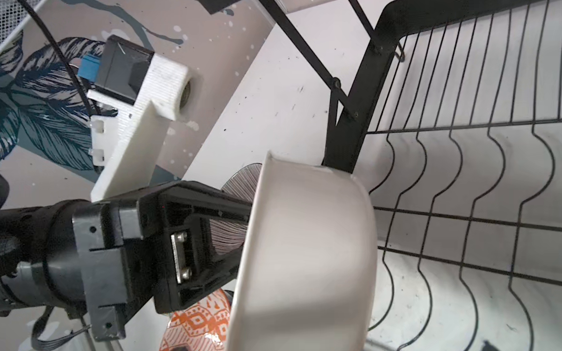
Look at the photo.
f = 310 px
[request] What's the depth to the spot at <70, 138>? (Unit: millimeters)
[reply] 647 millimeters.
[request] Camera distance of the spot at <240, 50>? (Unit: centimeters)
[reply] Looks like 81.5 centimeters.
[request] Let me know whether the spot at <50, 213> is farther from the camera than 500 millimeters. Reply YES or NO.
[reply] NO
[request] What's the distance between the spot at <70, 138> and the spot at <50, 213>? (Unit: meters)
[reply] roughly 0.508 meters
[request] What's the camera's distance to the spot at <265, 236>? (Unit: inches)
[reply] Somewhere near 4.5 inches.
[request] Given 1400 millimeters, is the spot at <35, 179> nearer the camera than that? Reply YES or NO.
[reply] YES
